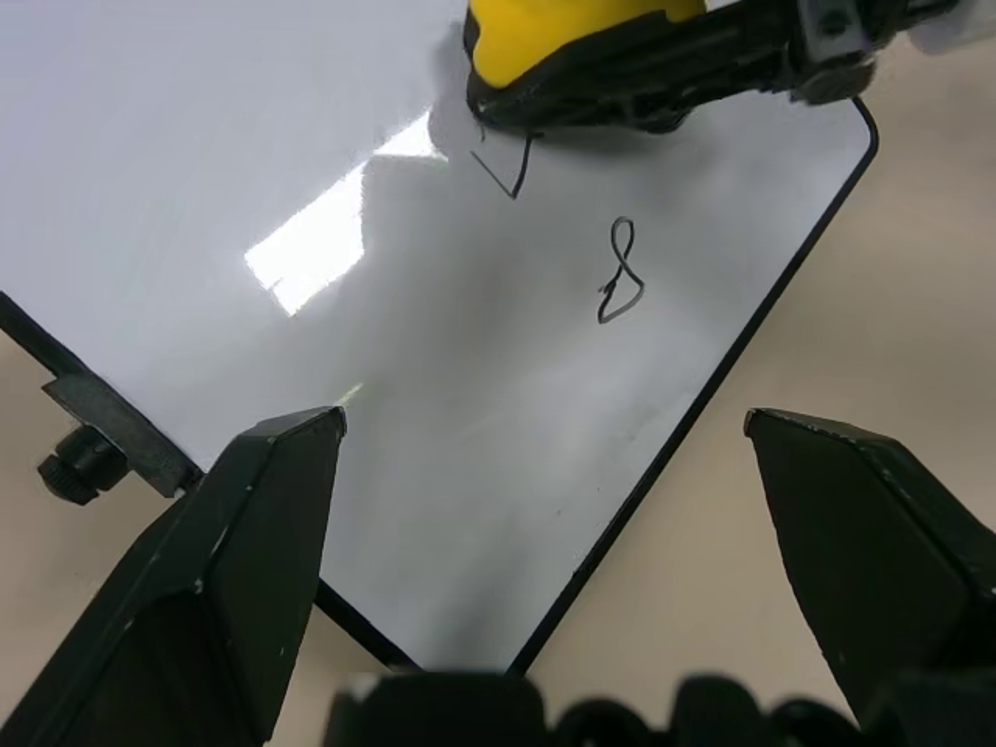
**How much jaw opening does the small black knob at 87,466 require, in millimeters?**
About 14 millimeters

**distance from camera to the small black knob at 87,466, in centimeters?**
About 12.1 centimeters

